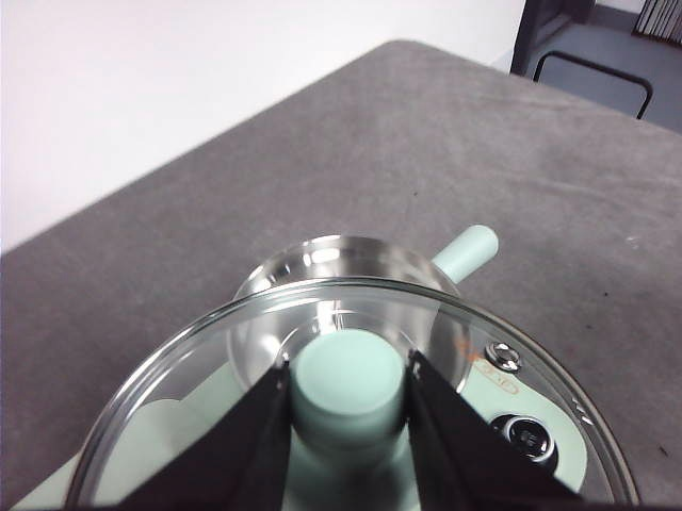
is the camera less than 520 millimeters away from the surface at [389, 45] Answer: No
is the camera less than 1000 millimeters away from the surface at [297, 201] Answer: Yes
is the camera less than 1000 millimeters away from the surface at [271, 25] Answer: Yes
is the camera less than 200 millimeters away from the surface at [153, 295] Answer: No
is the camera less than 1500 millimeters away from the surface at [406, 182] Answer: Yes
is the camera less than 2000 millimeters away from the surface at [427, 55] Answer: Yes
